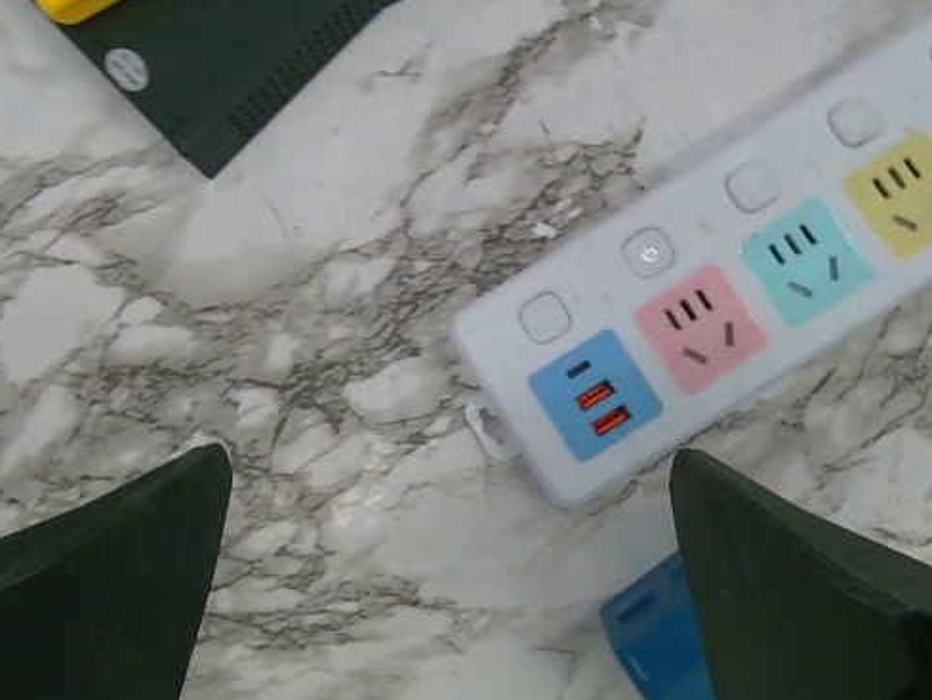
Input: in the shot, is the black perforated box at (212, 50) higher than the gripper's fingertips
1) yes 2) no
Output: 1)
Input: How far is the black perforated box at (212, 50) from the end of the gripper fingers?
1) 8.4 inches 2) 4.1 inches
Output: 1)
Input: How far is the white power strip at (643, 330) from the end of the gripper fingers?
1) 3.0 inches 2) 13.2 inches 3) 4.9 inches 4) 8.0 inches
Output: 3)
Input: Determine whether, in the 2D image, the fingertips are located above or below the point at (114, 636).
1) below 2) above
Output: 2)
